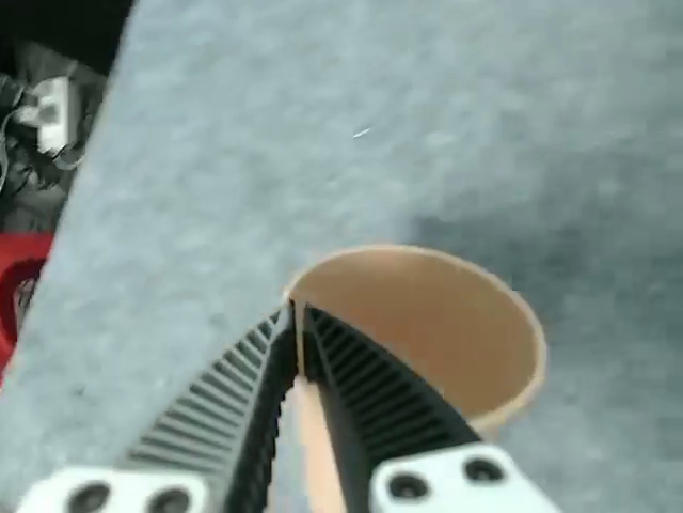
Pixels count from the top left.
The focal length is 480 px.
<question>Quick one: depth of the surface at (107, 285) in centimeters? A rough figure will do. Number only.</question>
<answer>25</answer>
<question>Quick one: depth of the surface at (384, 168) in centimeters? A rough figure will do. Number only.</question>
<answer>21</answer>
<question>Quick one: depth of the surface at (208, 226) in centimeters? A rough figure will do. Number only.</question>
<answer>23</answer>
